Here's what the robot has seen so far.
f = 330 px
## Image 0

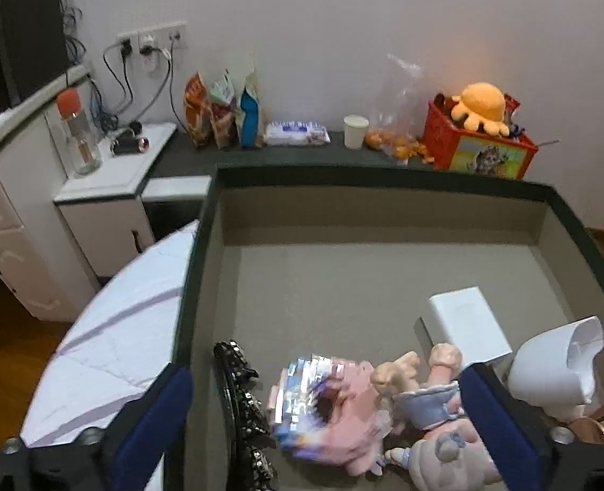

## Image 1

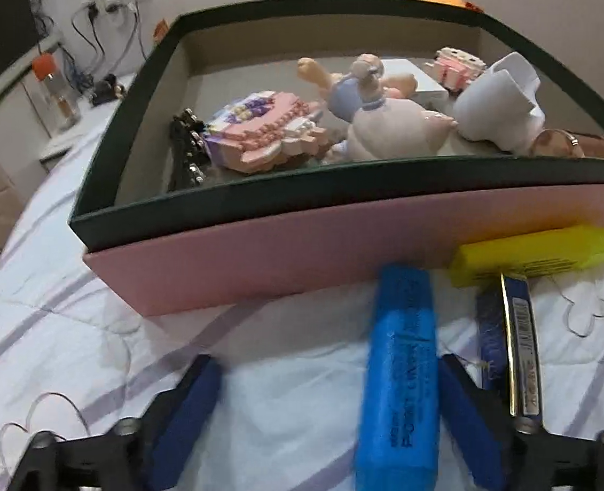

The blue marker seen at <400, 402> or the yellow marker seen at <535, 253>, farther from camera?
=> That would be the yellow marker.
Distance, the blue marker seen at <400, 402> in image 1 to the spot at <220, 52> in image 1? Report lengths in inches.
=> About 11.2 inches apart.
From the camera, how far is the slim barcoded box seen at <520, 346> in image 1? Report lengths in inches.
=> About 3.6 inches from the camera.
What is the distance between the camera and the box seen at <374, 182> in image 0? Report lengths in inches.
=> I'd say 8.8 inches.
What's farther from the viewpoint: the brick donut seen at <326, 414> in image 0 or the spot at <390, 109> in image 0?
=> The spot at <390, 109> in image 0, I'd say.
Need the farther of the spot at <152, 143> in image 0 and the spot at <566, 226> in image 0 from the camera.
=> I think the spot at <152, 143> in image 0.
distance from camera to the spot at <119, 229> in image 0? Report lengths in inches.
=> It's roughly 33.7 inches from the lens.
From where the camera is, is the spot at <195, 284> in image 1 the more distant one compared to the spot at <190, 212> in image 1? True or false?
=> true
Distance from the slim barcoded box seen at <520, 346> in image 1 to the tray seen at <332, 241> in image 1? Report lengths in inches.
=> The distance is about 3.0 inches.
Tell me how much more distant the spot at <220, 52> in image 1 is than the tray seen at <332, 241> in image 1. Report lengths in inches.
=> by 5.5 inches
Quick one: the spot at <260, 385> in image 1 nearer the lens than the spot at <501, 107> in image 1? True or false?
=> true
